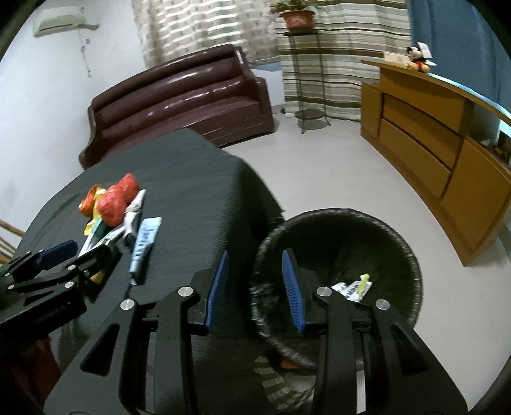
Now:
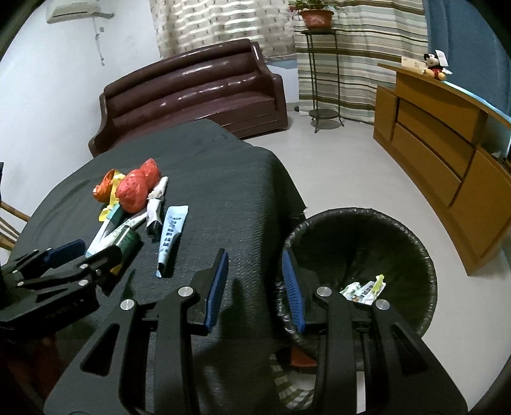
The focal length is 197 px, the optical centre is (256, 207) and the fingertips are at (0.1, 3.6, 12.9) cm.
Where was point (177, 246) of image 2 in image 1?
[149, 255]
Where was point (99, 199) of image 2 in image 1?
[84, 213]
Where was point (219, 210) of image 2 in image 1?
[190, 220]
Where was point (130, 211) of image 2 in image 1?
[110, 224]
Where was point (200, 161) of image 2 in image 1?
[175, 172]
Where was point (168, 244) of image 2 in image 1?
[140, 254]
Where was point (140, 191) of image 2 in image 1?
[118, 205]
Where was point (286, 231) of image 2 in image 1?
[262, 236]
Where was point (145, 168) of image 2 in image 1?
[123, 183]
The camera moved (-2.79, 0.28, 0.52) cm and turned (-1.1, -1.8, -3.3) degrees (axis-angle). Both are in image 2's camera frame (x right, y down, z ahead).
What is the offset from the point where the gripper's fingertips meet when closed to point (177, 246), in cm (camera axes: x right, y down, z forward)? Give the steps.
Match in image 1: (149, 255)
Lens distortion: too large to triangulate
Depth ~ 16.4 cm
Right of the camera ~ -7.0 cm
Down from the camera ~ 3.5 cm
From the fingertips = (right, down, depth) - fingertips = (-7.0, 3.5, 16.4) - (0.1, 3.6, 12.9) = (-7.1, -0.1, 3.5) cm
If I closed now, would that point be between the fingertips? no
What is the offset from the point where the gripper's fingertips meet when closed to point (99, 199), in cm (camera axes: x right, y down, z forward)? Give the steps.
Match in image 1: (84, 213)
Lens distortion: too large to triangulate
Depth ~ 22.3 cm
Right of the camera ~ -23.2 cm
Down from the camera ~ -1.2 cm
From the fingertips = (right, down, depth) - fingertips = (-23.2, -1.2, 22.3) - (0.1, 3.6, 12.9) = (-23.3, -4.8, 9.4) cm
If I closed now, would that point be between the fingertips? no
